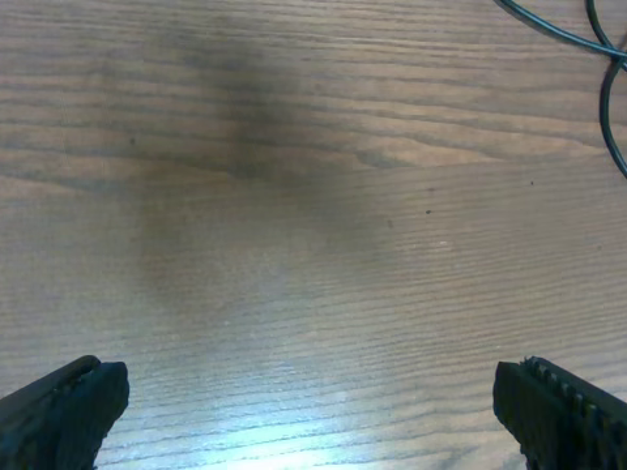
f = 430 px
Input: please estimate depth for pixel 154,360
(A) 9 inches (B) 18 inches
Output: (A)
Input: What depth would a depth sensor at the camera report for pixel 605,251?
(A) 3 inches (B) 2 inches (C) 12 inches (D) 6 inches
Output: (C)
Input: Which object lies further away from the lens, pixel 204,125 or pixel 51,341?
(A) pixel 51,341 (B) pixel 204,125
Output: (B)
